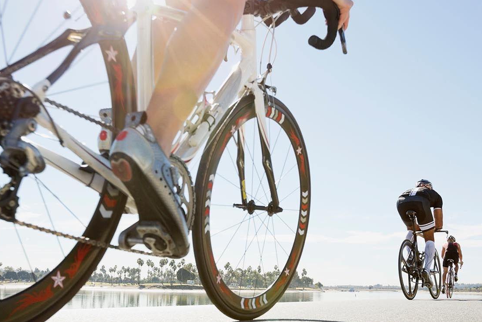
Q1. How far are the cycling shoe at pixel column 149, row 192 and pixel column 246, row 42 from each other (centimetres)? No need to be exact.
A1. 72

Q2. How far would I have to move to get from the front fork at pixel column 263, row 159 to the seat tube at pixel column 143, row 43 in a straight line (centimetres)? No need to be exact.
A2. 64

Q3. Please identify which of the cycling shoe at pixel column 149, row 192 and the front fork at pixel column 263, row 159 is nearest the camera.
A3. cycling shoe

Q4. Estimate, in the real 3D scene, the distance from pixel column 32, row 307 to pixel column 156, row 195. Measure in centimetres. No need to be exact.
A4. 27

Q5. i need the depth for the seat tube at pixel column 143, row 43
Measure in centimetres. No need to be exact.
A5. 107

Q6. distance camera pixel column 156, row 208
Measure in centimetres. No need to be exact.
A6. 91

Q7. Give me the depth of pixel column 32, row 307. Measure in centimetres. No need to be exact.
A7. 91

